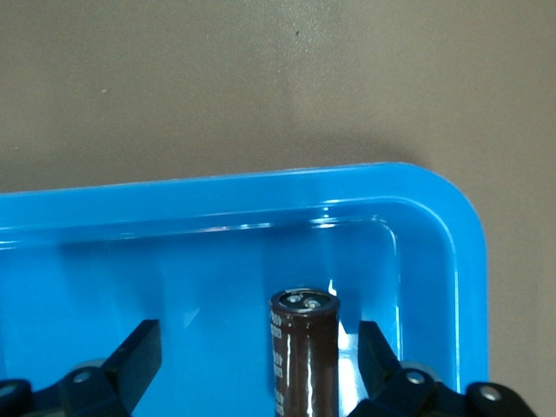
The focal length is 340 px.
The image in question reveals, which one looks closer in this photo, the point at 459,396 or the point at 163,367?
the point at 459,396

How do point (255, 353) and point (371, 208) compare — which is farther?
point (255, 353)

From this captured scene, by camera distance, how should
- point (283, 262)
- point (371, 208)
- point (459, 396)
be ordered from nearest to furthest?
point (459, 396) < point (371, 208) < point (283, 262)

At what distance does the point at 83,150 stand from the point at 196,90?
59 millimetres

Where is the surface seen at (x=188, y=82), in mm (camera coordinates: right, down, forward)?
(-41, -58, 150)

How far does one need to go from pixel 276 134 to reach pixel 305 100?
20 millimetres

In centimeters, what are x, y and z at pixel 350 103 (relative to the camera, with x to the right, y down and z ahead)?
(3.1, -4.8, 14.9)

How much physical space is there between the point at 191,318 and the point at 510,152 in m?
0.165

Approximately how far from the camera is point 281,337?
133 millimetres

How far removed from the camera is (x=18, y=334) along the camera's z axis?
16.1 cm

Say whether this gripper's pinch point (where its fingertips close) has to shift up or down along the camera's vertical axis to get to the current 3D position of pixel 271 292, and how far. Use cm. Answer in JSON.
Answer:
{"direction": "up", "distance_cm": 2.5}

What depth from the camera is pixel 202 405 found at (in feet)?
0.535

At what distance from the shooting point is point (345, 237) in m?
0.153

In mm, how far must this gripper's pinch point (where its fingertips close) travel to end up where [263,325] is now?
11

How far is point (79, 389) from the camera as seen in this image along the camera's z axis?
98mm

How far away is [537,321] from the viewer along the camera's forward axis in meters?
0.158

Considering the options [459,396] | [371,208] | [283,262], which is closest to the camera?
[459,396]

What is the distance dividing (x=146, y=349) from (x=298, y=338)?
0.061 meters

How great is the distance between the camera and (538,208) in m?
0.153

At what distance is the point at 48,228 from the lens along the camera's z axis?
0.411 feet

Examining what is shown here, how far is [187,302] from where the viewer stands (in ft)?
0.516

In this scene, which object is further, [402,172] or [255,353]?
[255,353]

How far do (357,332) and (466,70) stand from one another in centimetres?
12.8

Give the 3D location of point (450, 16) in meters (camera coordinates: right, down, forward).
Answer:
(0.074, -0.085, 0.145)

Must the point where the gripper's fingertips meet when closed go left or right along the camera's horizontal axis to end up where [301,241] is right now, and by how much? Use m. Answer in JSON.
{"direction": "right", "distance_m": 0.020}

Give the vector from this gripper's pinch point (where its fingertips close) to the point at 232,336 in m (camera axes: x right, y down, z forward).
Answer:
(-0.013, -0.003, -0.005)

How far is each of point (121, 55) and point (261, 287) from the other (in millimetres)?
122
